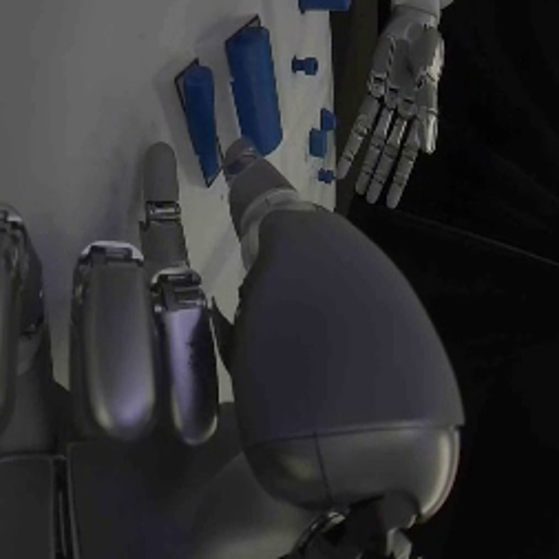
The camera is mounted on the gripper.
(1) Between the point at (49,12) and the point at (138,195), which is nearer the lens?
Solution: the point at (49,12)
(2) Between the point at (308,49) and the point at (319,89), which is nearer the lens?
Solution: the point at (308,49)
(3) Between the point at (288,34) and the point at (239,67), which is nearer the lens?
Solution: the point at (239,67)
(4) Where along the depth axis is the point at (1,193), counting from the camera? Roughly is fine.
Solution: 7 centimetres
